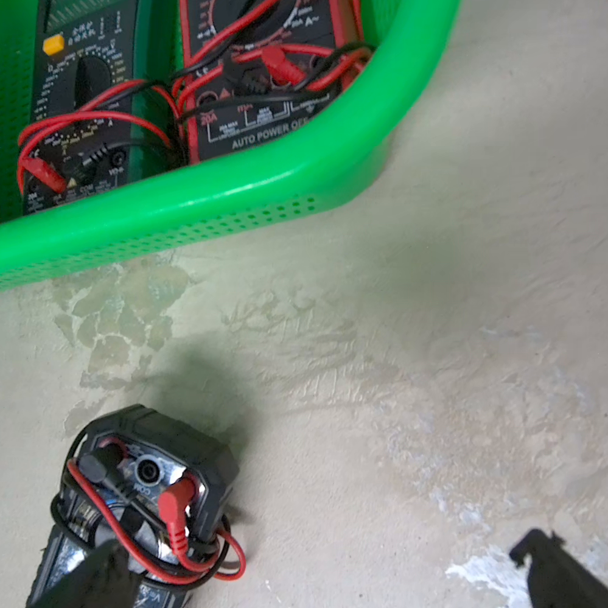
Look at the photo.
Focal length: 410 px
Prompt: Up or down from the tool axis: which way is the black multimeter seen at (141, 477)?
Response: In the gripper frame, pointing straight at the black multimeter seen at (141, 477) requires the gripper to move down.

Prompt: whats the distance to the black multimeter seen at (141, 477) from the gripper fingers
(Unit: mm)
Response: About 113 millimetres from the black multimeter seen at (141, 477).

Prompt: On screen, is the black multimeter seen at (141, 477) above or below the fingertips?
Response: In the photo, the black multimeter seen at (141, 477) is above the fingertips.

